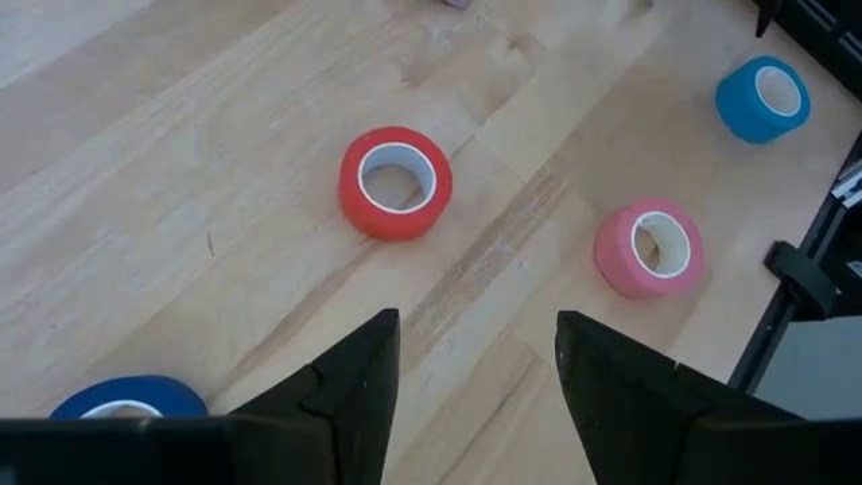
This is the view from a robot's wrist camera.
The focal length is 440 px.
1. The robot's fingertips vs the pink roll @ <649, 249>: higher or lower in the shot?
In the shot, the robot's fingertips appear lower than the pink roll @ <649, 249>.
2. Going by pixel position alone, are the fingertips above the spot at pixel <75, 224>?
No.
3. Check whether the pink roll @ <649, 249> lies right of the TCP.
Yes
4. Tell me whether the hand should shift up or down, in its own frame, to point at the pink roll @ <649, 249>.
Move down.
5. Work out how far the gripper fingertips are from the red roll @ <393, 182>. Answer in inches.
6.5 inches in a straight line.
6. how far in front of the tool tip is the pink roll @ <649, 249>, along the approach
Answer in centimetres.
Roughly 17.7 centimetres ahead of the tips.
